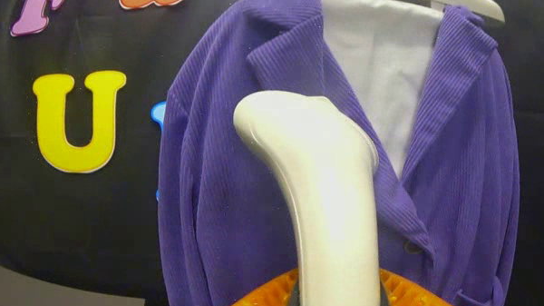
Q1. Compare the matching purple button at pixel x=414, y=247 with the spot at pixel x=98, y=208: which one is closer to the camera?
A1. the matching purple button at pixel x=414, y=247

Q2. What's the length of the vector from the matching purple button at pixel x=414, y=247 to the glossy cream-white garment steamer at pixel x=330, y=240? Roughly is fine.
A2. 173 mm

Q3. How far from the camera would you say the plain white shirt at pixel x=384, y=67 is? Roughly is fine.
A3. 240 mm

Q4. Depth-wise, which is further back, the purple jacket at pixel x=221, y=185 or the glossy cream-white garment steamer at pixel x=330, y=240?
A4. the purple jacket

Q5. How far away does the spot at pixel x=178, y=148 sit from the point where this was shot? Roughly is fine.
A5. 233 mm

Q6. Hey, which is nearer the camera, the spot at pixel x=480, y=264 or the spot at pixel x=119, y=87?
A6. the spot at pixel x=480, y=264

